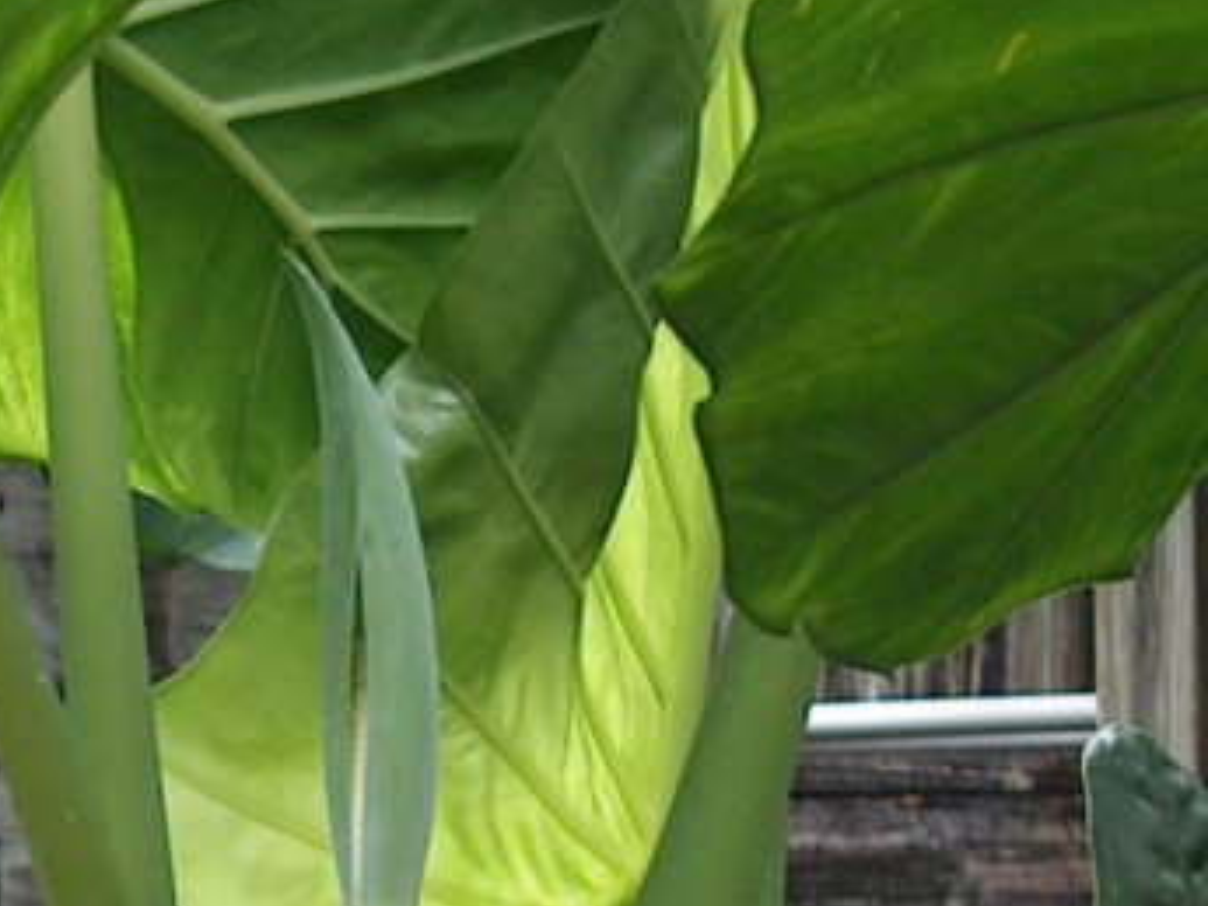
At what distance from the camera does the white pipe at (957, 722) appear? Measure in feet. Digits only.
13.2
